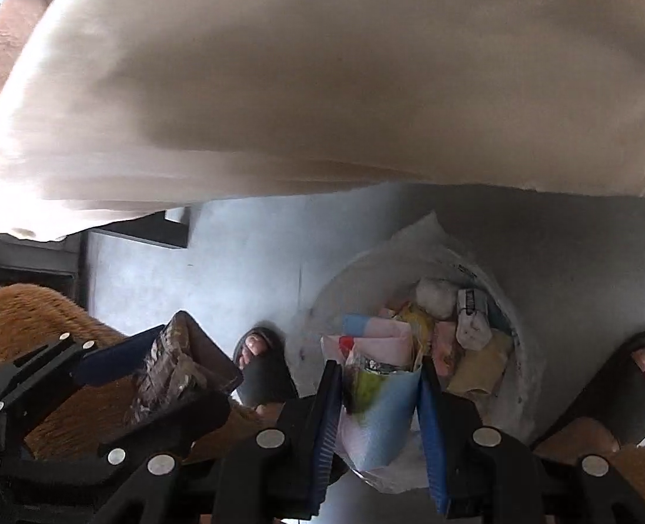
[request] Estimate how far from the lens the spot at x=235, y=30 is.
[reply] 3.5 inches from the camera.
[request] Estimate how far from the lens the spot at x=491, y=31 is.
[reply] 2.9 inches from the camera.
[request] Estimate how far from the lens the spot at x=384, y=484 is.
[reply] 12.3 inches from the camera.
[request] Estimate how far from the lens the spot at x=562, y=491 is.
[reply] 2.1 inches from the camera.
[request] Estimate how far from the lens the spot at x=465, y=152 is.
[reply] 5.5 inches from the camera.
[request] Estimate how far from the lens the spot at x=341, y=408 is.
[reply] 4.5 inches from the camera.
